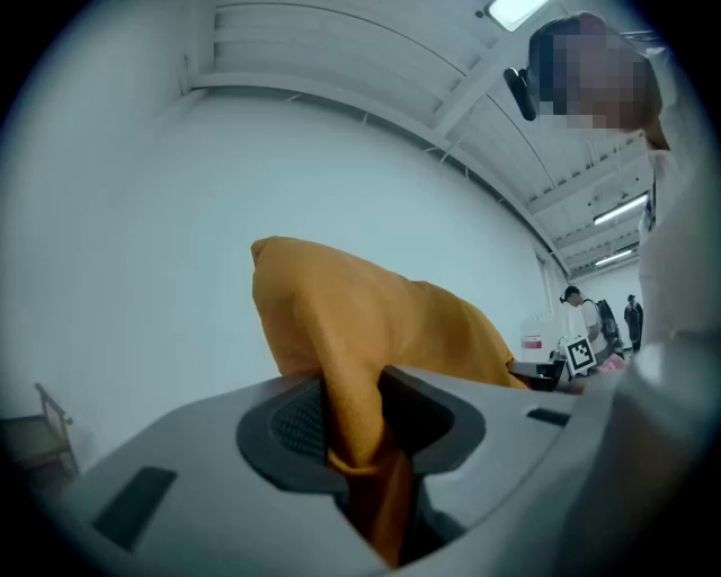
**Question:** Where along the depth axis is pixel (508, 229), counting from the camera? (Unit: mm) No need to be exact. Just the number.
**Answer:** 1514

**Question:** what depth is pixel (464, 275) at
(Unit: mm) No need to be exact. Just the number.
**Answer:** 930

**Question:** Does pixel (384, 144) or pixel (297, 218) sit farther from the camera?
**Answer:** pixel (384, 144)

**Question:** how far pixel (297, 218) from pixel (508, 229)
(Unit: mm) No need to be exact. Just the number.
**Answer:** 2164

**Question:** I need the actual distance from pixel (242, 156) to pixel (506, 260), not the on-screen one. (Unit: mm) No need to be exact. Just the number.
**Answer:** 2047

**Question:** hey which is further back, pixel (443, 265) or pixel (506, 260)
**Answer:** pixel (506, 260)

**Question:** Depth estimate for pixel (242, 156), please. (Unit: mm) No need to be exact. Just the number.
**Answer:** 627

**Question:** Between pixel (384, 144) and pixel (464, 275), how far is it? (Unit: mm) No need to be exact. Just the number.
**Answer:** 1082

